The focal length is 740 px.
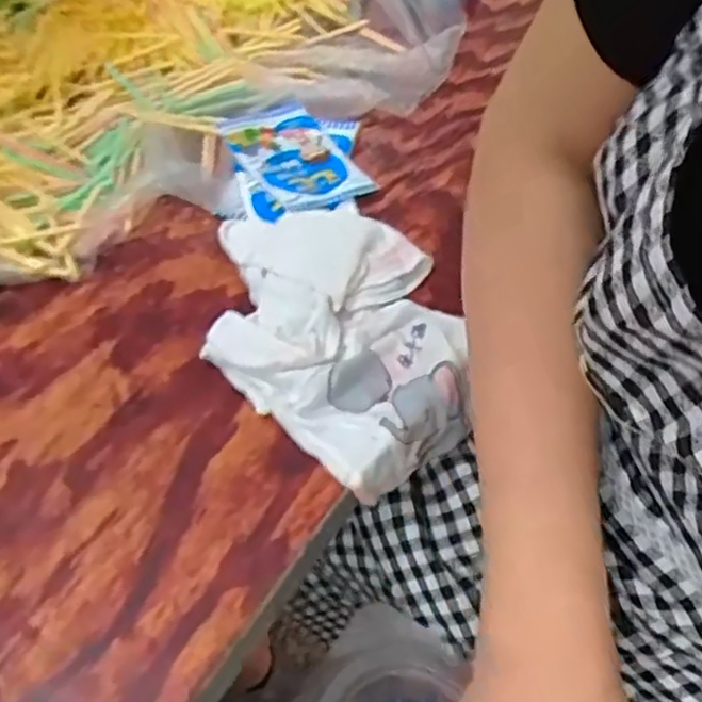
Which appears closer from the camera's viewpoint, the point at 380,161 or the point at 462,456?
the point at 462,456

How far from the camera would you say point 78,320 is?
425mm

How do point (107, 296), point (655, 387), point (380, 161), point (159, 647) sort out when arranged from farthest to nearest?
point (380, 161) → point (107, 296) → point (159, 647) → point (655, 387)

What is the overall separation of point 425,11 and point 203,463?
417 millimetres

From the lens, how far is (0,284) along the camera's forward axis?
44.0 cm

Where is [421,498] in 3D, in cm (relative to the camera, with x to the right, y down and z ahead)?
(3.9, 8.0, 40.1)

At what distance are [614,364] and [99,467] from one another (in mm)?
252

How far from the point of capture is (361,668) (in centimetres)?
38.3

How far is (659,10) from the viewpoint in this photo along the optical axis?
0.839 ft

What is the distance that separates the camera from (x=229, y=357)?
0.386 meters

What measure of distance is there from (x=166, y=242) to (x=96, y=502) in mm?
169

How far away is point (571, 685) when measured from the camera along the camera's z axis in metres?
0.288

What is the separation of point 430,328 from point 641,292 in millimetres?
216

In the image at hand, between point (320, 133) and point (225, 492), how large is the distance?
268 mm

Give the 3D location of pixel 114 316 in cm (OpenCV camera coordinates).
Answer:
(-13.1, -1.9, 42.6)

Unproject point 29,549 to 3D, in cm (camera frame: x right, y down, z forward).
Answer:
(-14.5, 9.0, 35.1)

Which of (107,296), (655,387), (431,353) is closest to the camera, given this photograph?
(655,387)

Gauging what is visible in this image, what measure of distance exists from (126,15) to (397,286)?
1.018ft

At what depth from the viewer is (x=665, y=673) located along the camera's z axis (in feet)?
1.124

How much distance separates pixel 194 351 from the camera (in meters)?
0.411

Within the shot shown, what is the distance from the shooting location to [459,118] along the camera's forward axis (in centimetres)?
52.5

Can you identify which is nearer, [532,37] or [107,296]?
[532,37]

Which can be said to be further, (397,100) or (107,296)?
(397,100)
